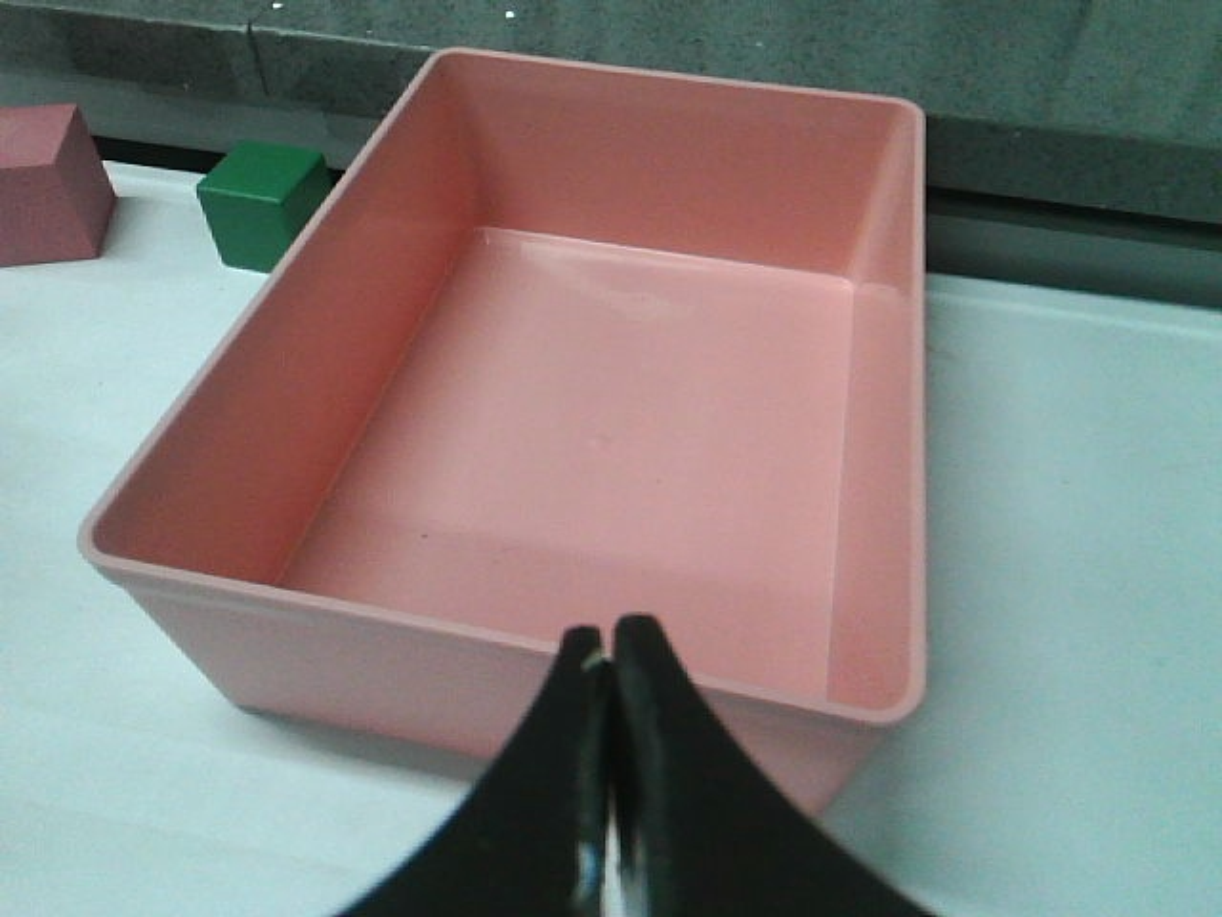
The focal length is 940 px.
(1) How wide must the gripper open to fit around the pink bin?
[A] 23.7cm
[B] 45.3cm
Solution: [A]
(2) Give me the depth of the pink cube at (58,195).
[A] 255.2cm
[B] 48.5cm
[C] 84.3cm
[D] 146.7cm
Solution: [B]
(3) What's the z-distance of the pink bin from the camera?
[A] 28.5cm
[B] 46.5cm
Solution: [B]
